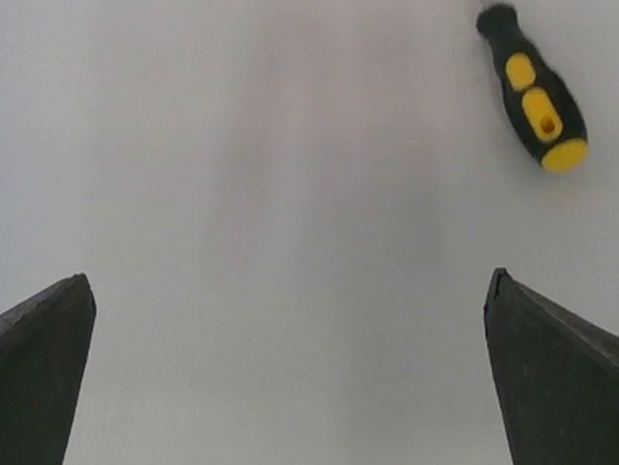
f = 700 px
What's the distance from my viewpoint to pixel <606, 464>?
0.094 metres
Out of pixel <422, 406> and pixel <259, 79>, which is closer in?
pixel <422, 406>
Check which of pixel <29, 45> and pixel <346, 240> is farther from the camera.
pixel <29, 45>
